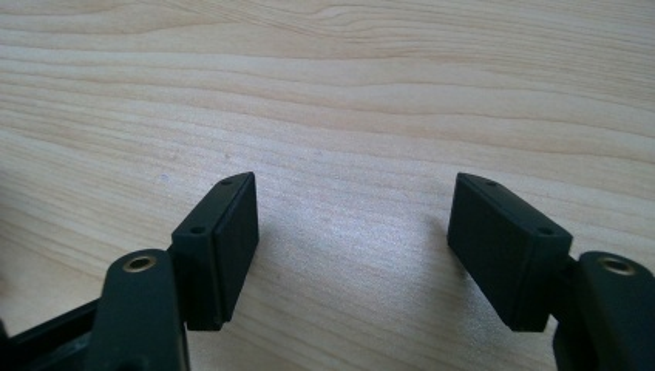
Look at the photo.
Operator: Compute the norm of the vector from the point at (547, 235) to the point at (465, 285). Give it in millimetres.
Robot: It comes to 42 millimetres.
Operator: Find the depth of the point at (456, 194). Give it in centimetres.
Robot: 8.9 centimetres.
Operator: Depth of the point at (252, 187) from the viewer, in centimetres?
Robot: The camera is 9.0 centimetres from the point at (252, 187).
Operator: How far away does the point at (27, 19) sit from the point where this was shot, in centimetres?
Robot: Roughly 16.0 centimetres from the viewpoint.
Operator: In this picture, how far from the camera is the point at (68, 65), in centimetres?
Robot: Maybe 14.5 centimetres.
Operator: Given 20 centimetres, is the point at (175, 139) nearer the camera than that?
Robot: yes
